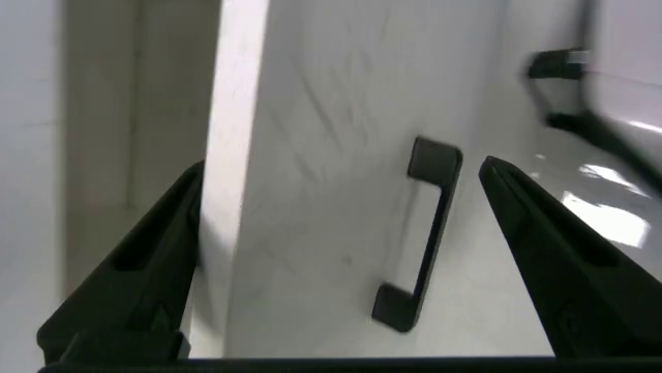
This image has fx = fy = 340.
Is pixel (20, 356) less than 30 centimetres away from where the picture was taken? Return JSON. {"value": true}
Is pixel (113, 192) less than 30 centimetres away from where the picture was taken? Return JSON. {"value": true}
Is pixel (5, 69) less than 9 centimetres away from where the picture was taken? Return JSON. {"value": false}
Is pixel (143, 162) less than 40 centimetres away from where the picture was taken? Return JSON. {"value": true}
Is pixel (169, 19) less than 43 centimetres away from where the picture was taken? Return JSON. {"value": true}
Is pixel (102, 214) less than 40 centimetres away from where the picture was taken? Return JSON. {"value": true}
